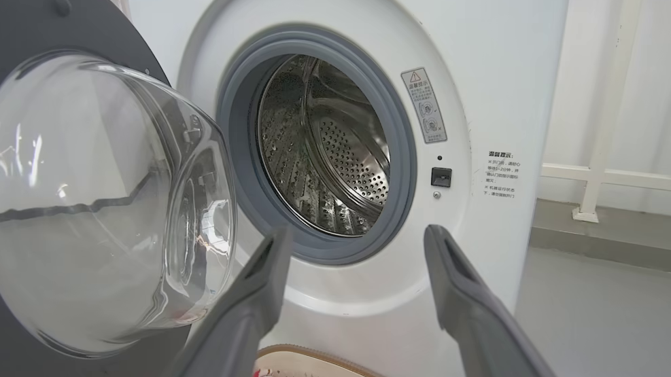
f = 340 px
pixel [265, 81] z-depth = 54 cm
pixel [364, 365] z-depth = 51 cm
pixel [465, 85] z-depth = 32 cm
